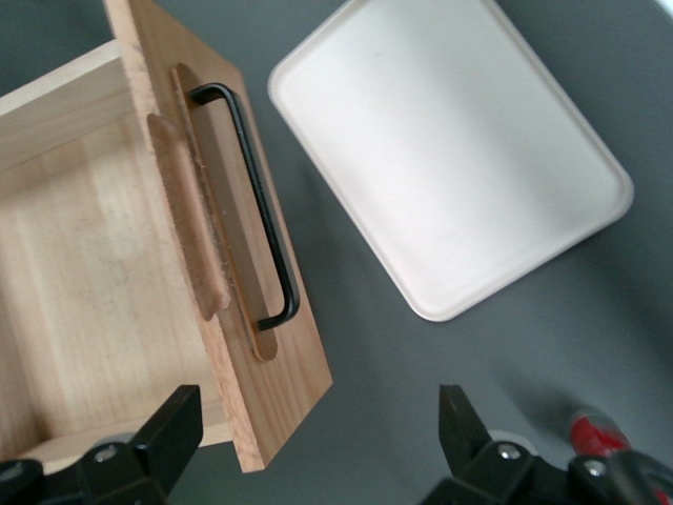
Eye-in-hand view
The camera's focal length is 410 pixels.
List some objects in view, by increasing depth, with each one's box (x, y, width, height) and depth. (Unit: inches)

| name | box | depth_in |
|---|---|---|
| wooden drawer | [0, 0, 331, 472] | 14.2 |
| red cylindrical object | [571, 411, 60, 46] | 17.1 |
| white rectangular tray | [269, 0, 364, 321] | 18.6 |

